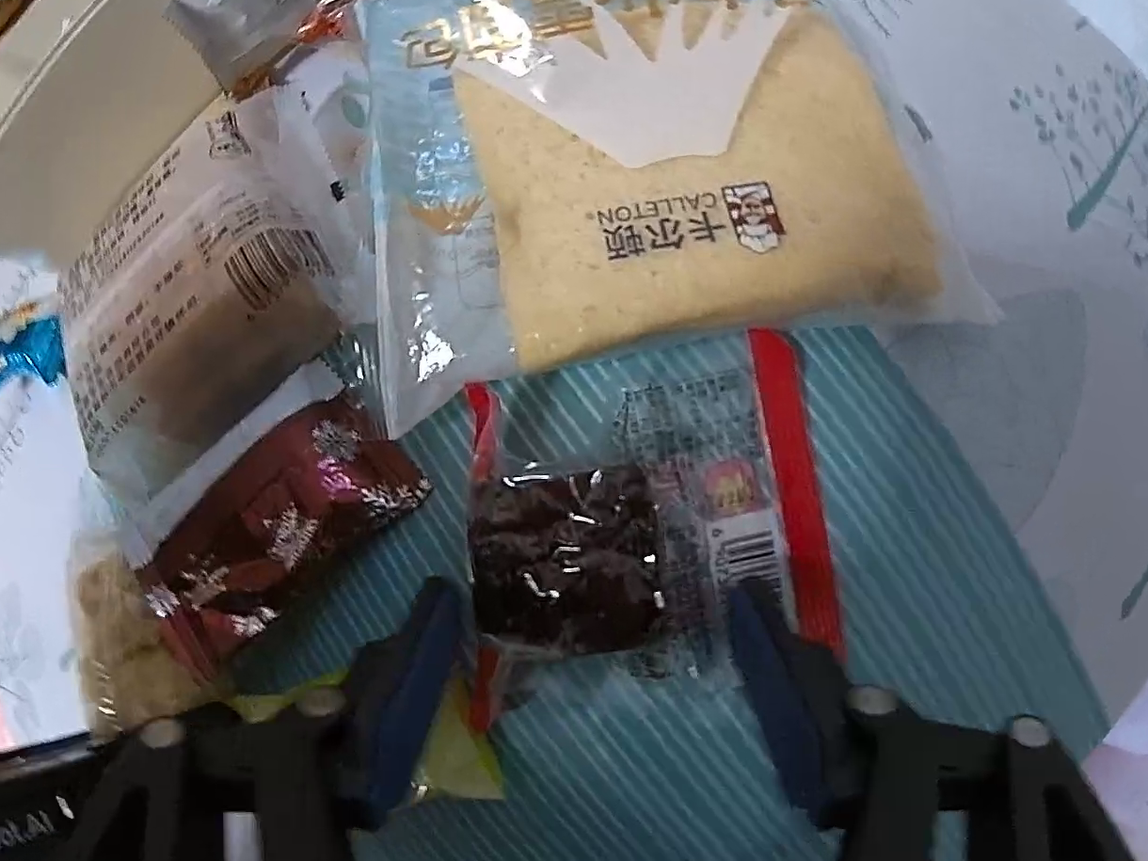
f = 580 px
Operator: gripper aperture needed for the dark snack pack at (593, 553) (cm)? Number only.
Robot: 4.3
